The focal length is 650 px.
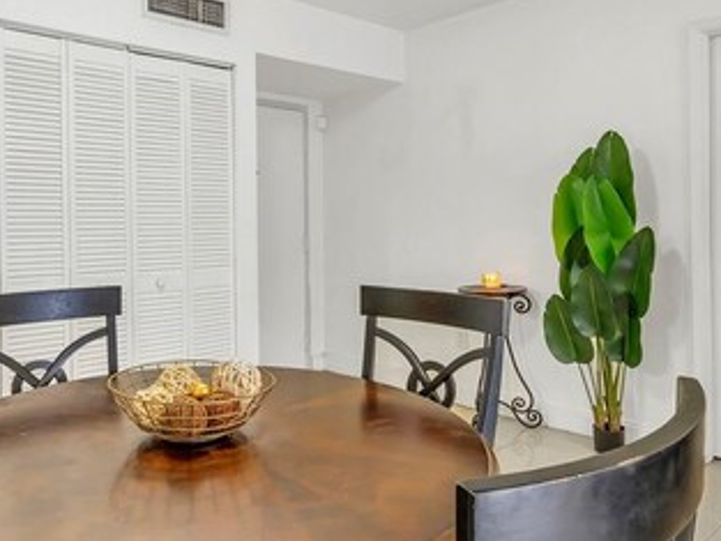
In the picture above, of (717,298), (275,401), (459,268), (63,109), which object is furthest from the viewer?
(459,268)

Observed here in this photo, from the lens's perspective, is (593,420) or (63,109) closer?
(63,109)

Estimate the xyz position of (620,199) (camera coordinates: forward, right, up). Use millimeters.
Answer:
(3130, 1207, 347)

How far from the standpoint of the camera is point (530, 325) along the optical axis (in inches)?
152

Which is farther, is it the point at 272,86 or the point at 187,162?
the point at 272,86

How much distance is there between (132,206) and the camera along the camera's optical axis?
10.1 feet

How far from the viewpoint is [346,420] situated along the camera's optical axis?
54.3 inches

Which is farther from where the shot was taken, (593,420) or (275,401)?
(593,420)

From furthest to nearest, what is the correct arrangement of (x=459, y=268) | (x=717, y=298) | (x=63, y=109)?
(x=459, y=268), (x=717, y=298), (x=63, y=109)

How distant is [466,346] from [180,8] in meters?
2.65

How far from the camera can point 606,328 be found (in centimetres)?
304

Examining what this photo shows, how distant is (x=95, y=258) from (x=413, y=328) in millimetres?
2395

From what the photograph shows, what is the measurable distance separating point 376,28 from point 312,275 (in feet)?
6.28

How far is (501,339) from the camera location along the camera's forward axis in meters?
1.76

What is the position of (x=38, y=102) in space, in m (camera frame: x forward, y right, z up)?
(2.73, -1.44, 0.75)

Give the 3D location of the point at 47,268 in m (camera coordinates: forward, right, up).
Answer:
(2.79, -1.40, 0.02)

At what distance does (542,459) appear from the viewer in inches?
131

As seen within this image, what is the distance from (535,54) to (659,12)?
67 centimetres

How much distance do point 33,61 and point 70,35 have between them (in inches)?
8.4

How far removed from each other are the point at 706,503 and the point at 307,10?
10.5 ft

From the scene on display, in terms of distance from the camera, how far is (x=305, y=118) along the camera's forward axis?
16.2ft

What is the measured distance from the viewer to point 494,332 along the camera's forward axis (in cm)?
178

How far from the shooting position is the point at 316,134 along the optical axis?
500cm
